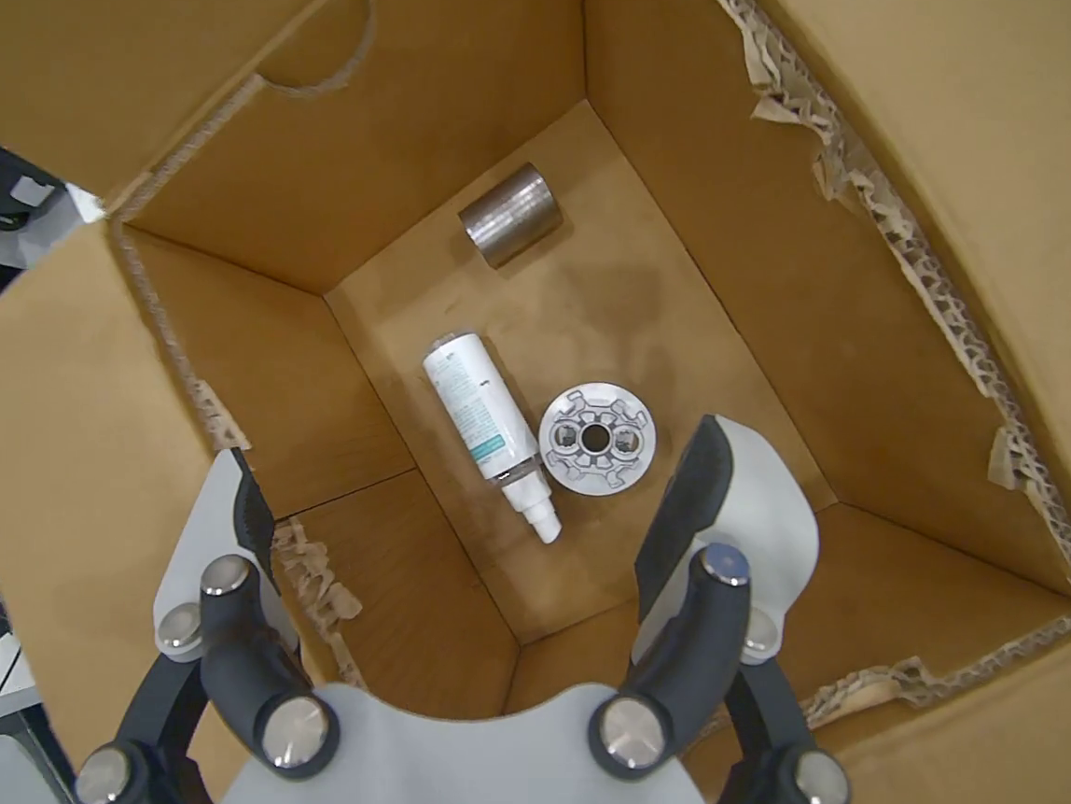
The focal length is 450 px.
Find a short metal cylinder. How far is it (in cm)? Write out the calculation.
Location: (511, 216)
Edges: (473, 243), (550, 190)
Size in pixels = sqrt((550 - 473)^2 + (243 - 190)^2) = 93 px
Physical size: about 5.4 cm
Depth = focal length * physical size / size in pixels = 450 * 5.4 / 93 = 26.1 cm
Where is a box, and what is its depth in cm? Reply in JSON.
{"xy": [742, 238], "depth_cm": 19.4}
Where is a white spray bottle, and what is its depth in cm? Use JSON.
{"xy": [484, 420], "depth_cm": 26.6}
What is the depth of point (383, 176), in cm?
24.7
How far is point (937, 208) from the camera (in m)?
0.11
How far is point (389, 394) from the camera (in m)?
0.32
